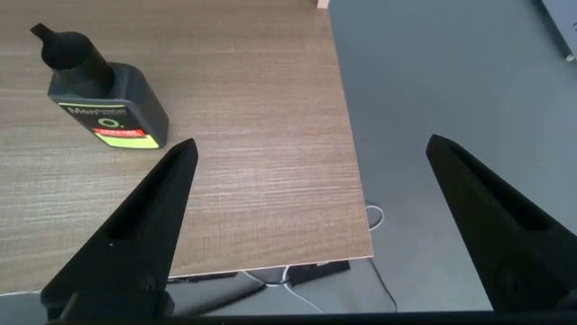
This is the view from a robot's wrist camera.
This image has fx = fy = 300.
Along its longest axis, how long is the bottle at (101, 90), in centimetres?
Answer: ~13.4 cm.
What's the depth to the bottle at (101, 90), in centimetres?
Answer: ~22.2 cm.
